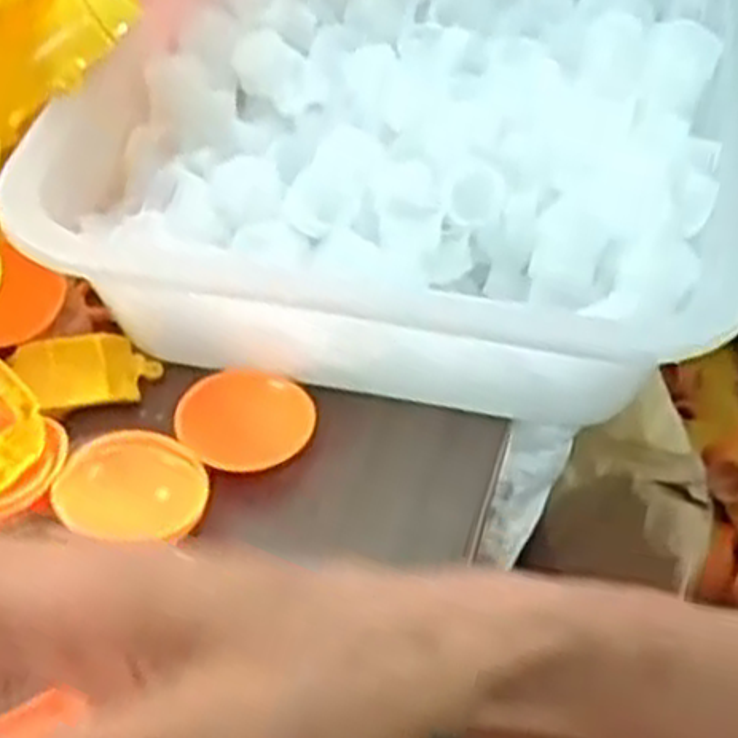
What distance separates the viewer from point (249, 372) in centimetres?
50.1

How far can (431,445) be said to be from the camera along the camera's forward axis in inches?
19.39

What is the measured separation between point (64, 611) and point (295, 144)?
34.5cm

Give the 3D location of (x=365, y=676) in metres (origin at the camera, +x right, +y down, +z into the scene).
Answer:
(-0.001, 0.061, 0.241)

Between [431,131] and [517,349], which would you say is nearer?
[517,349]

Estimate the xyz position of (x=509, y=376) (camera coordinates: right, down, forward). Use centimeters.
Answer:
(5.3, 0.3, 45.0)

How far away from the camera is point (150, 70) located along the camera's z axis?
562 mm

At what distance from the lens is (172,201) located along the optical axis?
1.659ft

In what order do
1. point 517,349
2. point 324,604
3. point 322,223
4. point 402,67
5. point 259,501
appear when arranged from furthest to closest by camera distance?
1. point 402,67
2. point 322,223
3. point 259,501
4. point 517,349
5. point 324,604

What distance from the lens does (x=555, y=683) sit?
0.27 meters

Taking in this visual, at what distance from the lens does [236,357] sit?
19.76 inches

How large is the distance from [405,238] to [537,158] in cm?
7.5

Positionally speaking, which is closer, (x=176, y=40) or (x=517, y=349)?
(x=517, y=349)

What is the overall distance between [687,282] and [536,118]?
0.395ft

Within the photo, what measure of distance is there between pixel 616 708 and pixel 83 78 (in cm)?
35.9

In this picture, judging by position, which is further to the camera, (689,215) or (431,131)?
(431,131)

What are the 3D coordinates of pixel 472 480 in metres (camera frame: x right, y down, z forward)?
(0.042, 0.045, 0.487)

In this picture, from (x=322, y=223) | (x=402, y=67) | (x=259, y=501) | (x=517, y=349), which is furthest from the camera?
(x=402, y=67)

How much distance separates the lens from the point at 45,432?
18.44 inches

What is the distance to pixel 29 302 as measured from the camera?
533mm

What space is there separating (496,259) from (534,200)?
33 mm

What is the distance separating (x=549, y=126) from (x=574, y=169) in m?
0.03

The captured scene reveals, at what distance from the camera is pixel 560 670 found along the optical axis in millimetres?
268
